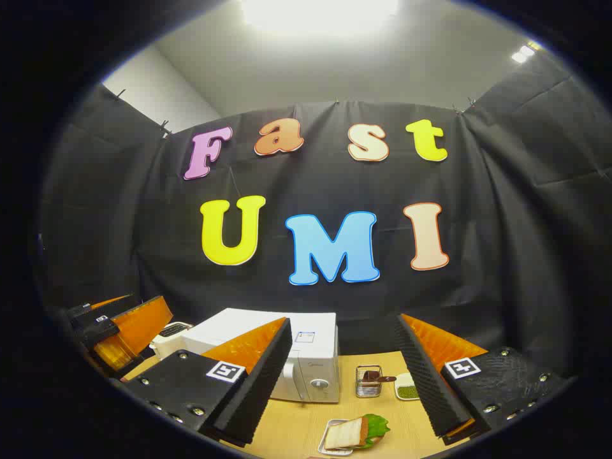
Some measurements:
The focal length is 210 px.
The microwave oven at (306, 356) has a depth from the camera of 36.7 cm.
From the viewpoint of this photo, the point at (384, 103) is 81.2 cm away.
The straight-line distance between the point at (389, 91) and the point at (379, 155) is 160.5 cm.
